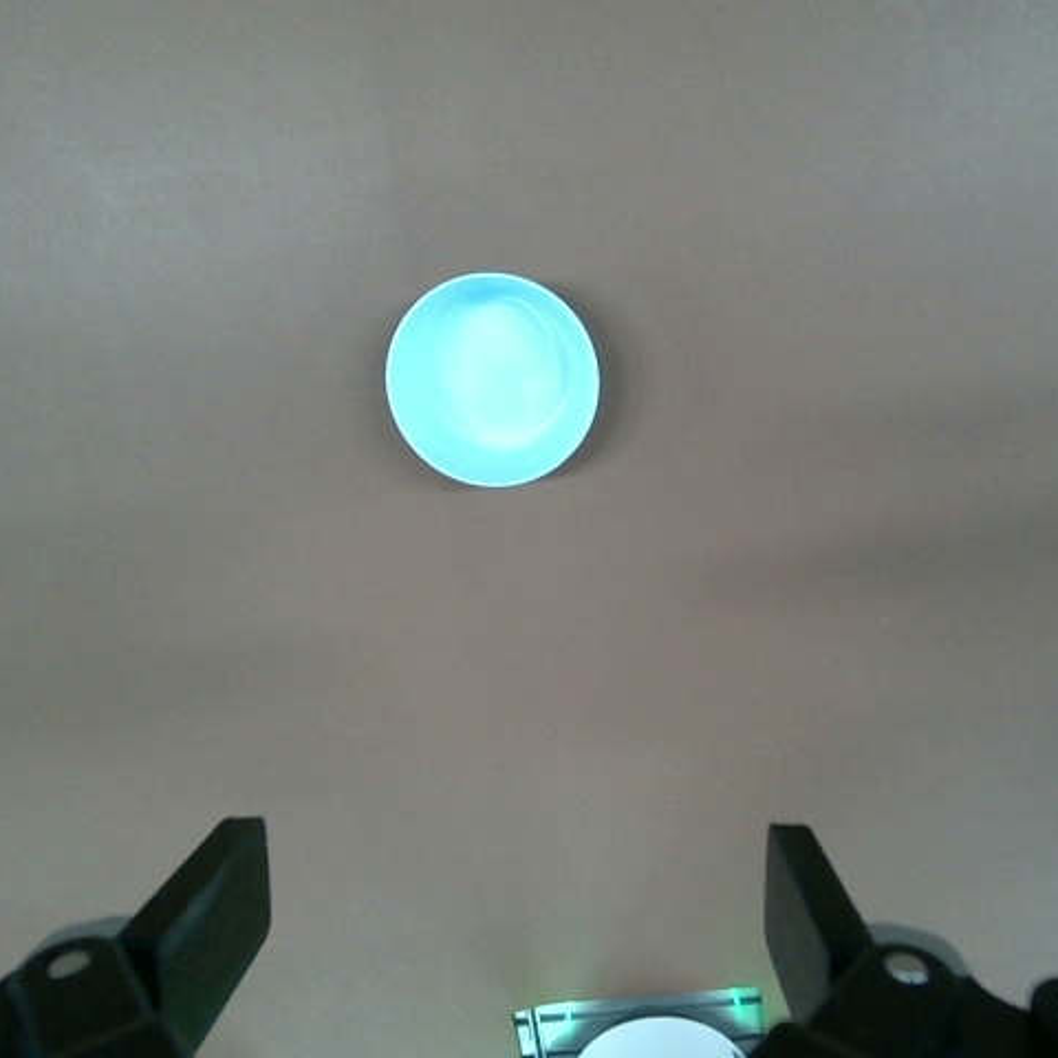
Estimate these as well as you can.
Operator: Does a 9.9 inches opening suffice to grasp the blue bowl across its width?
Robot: Yes.
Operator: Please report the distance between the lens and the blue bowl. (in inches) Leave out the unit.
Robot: 20.4
